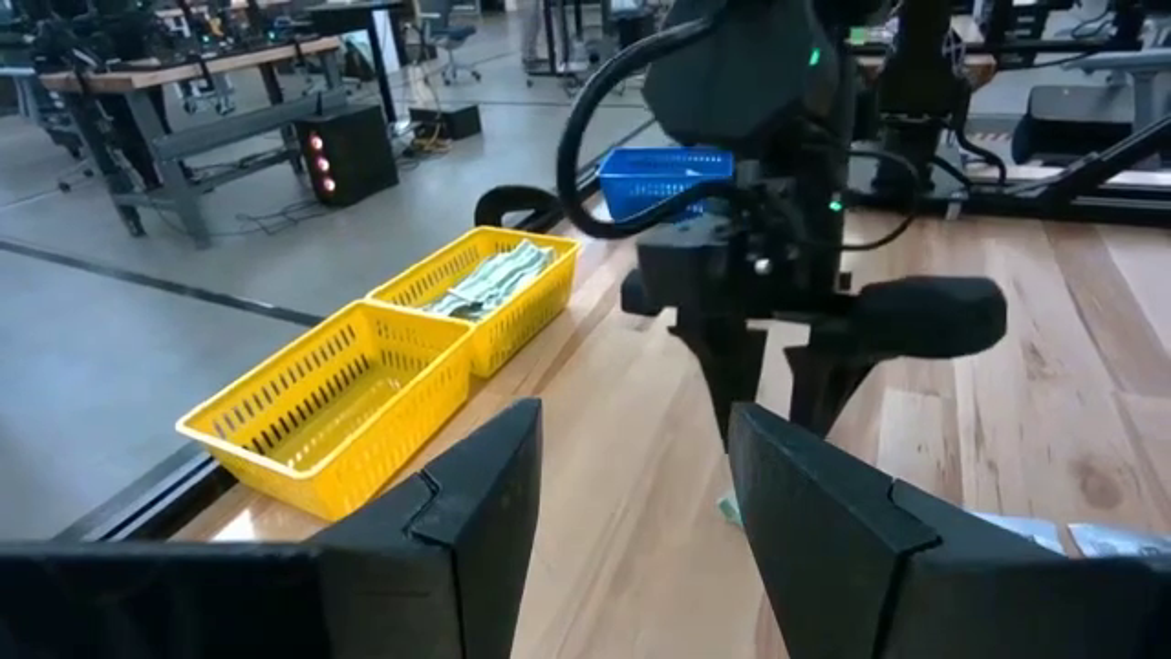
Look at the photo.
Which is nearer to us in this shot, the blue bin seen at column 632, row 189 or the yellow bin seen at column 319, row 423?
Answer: The yellow bin
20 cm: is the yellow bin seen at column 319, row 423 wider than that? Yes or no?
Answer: No
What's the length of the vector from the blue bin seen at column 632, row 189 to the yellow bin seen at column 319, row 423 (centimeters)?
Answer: 41.8 cm
